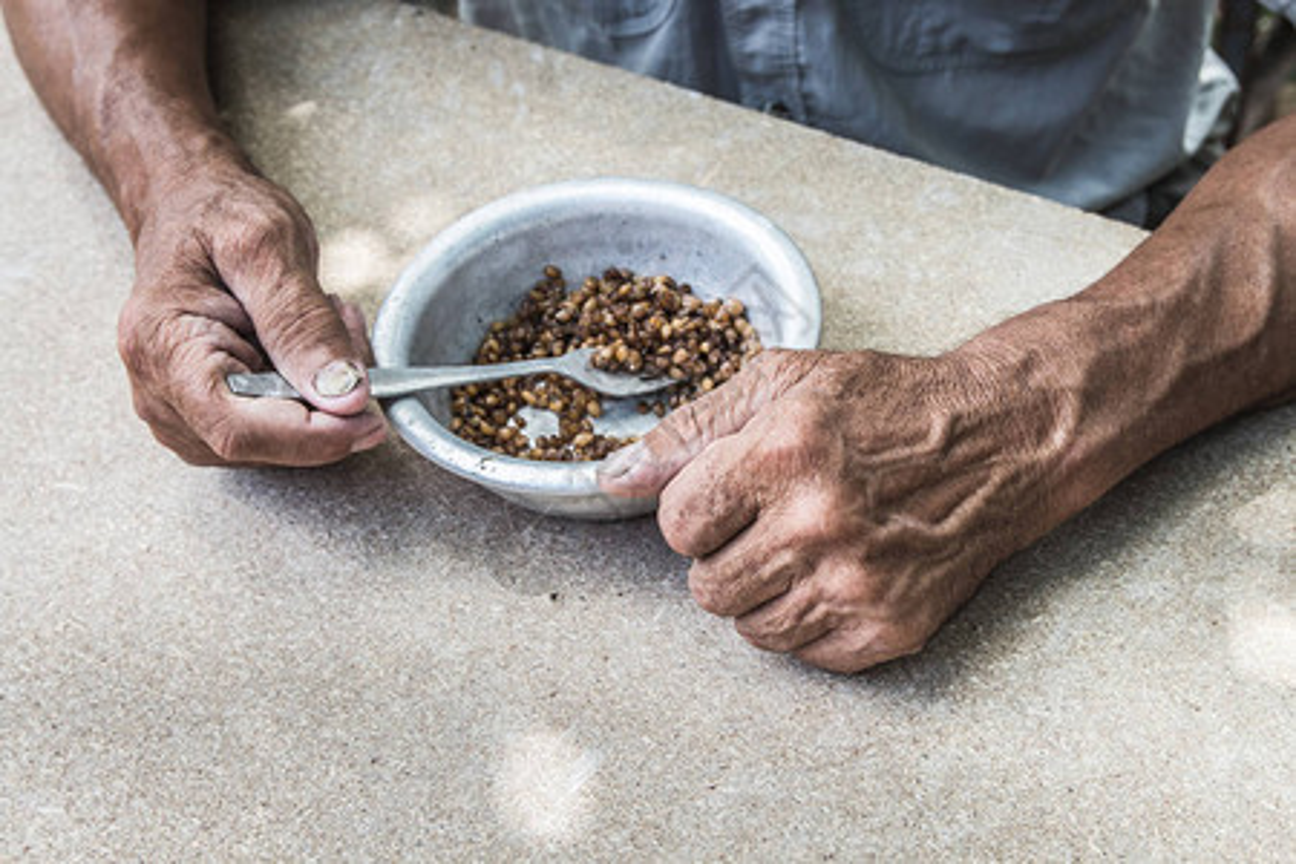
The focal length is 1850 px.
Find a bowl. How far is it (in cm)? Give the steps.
Position in the image: (577, 249)
Endpoints: (387, 404), (773, 226)
Apparent size = sqrt((773 - 387)^2 + (404 - 226)^2) = 425 px
Physical size: about 17.5 cm
Depth = focal length * physical size / apparent size = 1850 * 17.5 / 425 = 76.2 cm
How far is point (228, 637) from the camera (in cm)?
69.6
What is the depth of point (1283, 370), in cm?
71.8
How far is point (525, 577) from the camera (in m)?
0.707
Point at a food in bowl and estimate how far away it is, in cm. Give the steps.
Position in the image: (617, 344)
Endpoints: (453, 413), (741, 306)
Apparent size = sqrt((741 - 453)^2 + (413 - 306)^2) = 307 px
Physical size: about 12.4 cm
Depth = focal length * physical size / apparent size = 1850 * 12.4 / 307 = 74.7 cm
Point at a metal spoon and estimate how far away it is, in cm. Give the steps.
Position in the image: (468, 372)
Endpoints: (226, 378), (669, 378)
Apparent size = 669 - 226 = 443 px
Physical size: about 16.7 cm
Depth = focal length * physical size / apparent size = 1850 * 16.7 / 443 = 69.7 cm
